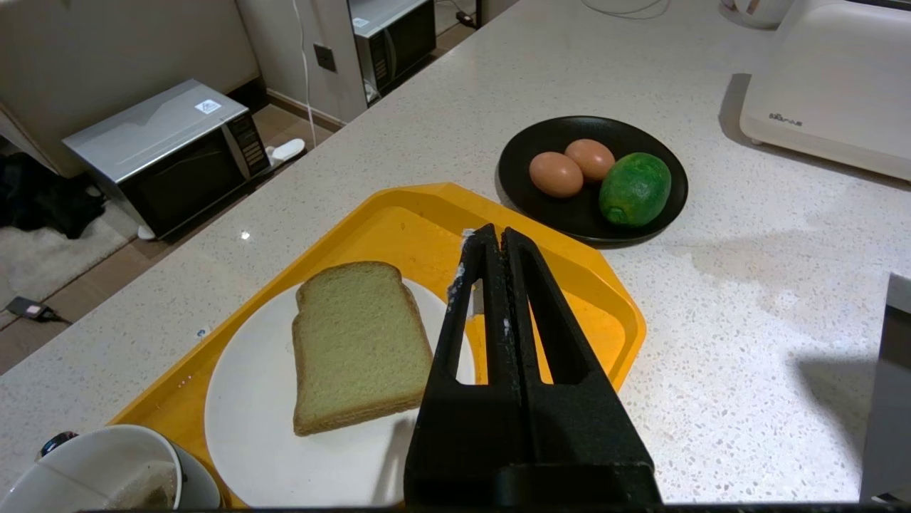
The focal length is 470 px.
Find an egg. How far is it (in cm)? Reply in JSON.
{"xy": [555, 172], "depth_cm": 48.2}
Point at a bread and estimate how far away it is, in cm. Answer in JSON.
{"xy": [361, 350], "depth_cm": 36.9}
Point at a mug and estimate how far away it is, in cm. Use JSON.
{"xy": [115, 467], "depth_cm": 28.0}
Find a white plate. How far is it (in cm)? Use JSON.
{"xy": [336, 467], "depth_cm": 33.1}
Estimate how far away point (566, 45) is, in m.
0.735
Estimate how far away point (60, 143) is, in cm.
154.5
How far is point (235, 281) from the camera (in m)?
0.449
